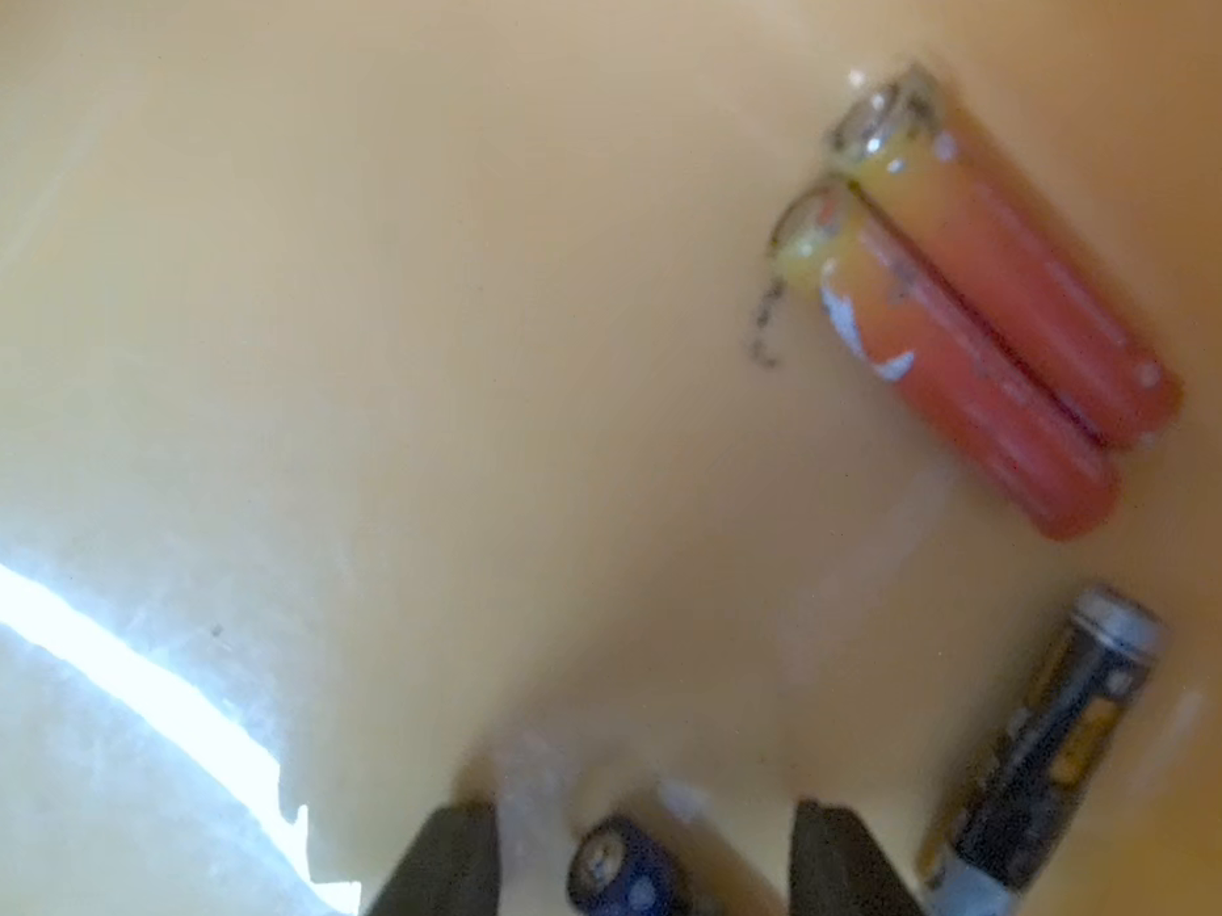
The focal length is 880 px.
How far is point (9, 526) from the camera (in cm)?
8.4
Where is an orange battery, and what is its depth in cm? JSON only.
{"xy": [918, 156], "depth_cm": 8.1}
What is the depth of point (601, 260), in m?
0.087
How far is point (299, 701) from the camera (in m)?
0.092
